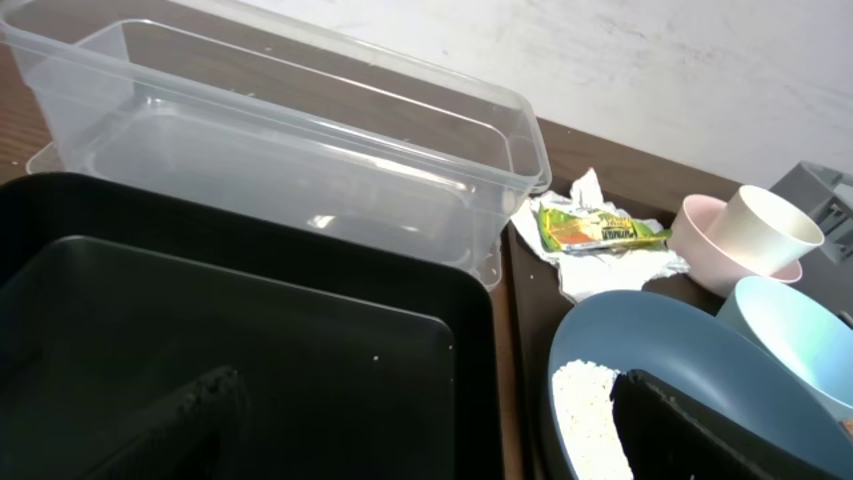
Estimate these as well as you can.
The light-blue bowl at x=777, y=318 right of the gripper? Return a boolean.
true

Should the TCP slide left or right to align with the pinkish bowl at x=717, y=271?
right

How far does the blue dish at x=627, y=331 sit from the gripper fingertips? I need it in millimetres.
249 millimetres

Along the approach vector, what's the offset from the TCP to the light-blue bowl at x=777, y=318? I need it in millimetres.
233 millimetres

For this image, determine the depth of the pinkish bowl at x=717, y=271. I need it in millimetres.
387 millimetres

